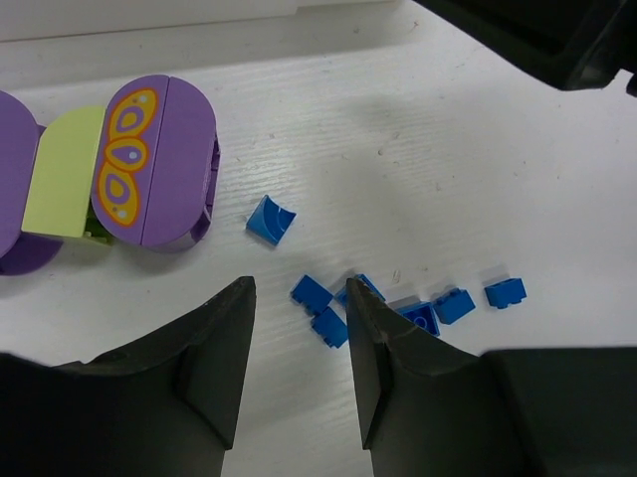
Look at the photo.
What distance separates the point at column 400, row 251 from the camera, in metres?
~0.184 metres
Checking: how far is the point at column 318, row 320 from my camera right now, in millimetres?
~166 millimetres
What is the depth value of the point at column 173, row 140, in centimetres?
~13.8 centimetres
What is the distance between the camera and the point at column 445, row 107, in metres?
~0.197 metres
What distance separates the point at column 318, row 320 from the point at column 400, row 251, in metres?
~0.051 metres
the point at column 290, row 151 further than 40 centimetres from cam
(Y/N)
N
